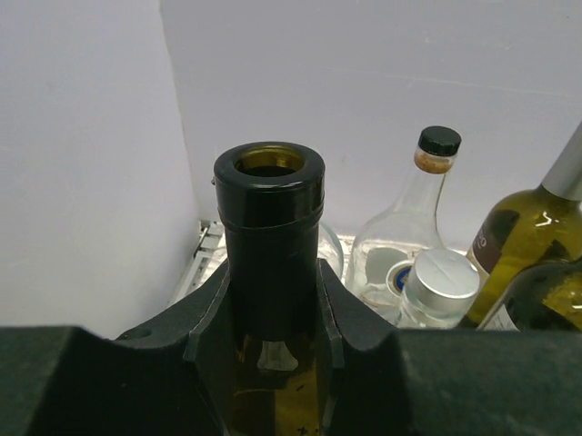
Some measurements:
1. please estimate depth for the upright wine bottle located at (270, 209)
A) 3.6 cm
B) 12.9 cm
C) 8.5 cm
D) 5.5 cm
C)
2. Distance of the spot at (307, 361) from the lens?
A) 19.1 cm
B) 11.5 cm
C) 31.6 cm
B)
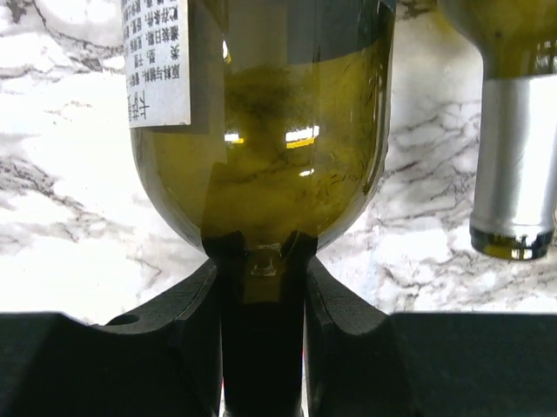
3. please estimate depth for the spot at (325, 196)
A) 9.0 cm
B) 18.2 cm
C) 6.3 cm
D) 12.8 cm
A)
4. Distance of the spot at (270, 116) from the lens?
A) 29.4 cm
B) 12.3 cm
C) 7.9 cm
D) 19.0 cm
C)
